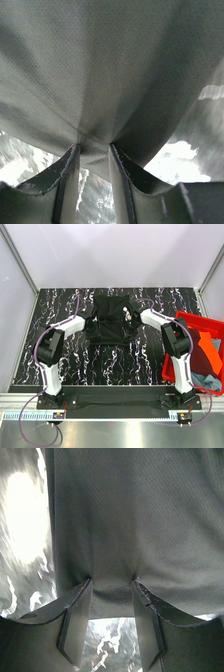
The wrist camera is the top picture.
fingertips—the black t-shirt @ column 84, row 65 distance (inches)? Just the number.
2.6
